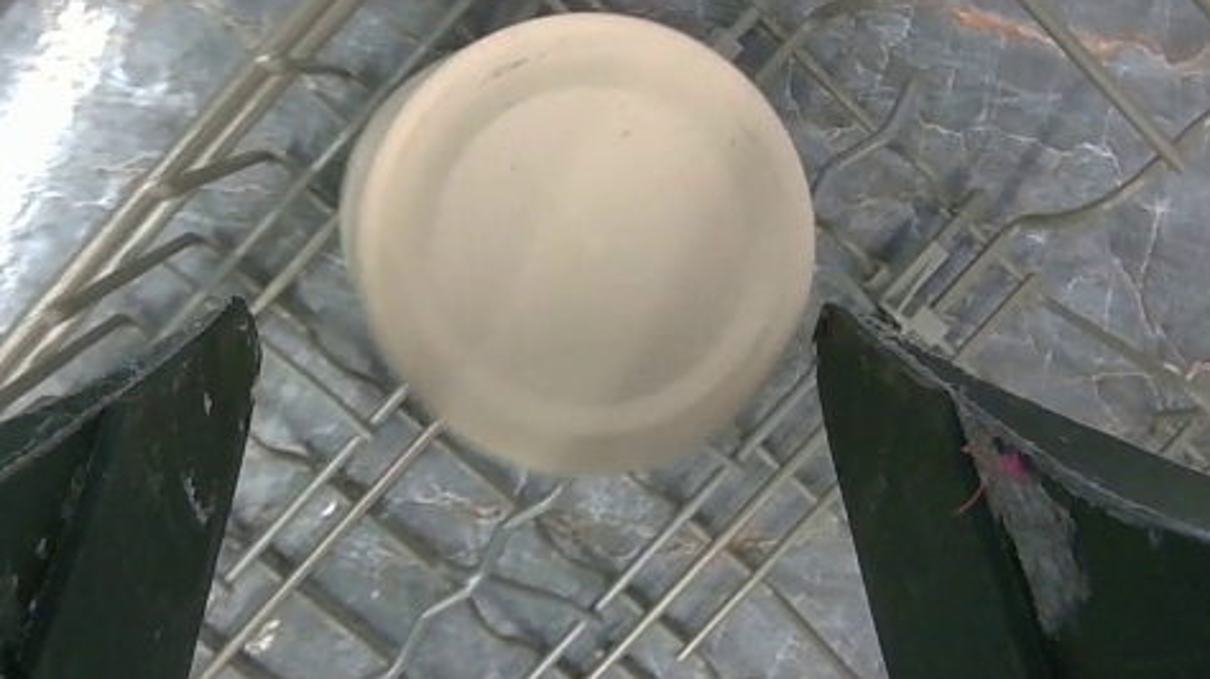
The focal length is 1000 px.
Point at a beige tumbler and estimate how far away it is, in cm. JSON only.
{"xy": [575, 231], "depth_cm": 13.1}
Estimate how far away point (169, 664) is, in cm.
11.6
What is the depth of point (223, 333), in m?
0.136
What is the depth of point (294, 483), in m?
0.276
